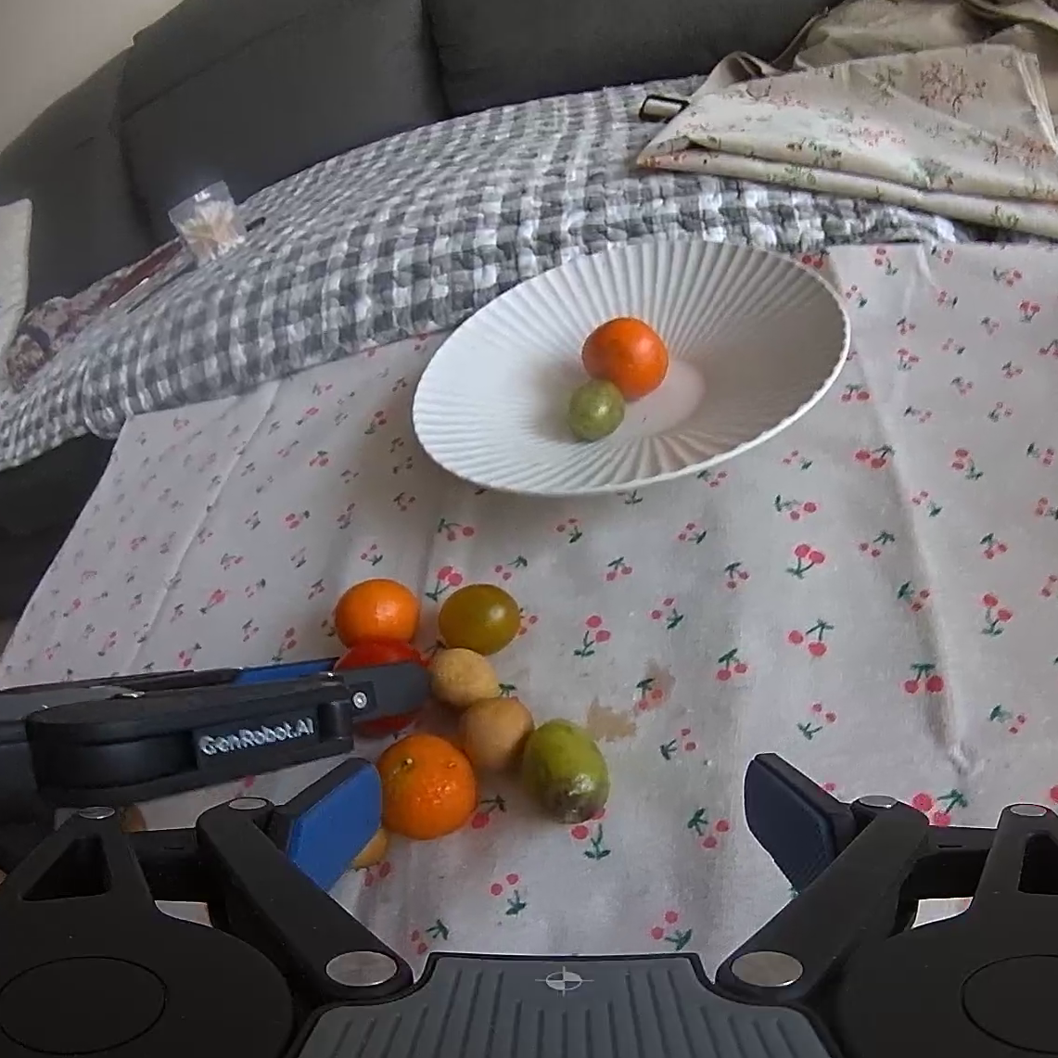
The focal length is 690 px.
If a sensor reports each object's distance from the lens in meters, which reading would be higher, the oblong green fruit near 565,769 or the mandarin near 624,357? The mandarin.
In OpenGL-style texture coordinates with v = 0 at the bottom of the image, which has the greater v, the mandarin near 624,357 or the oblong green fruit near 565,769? The mandarin.
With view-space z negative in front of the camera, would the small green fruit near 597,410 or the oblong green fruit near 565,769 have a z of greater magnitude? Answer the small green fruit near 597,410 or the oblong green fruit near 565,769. The small green fruit.
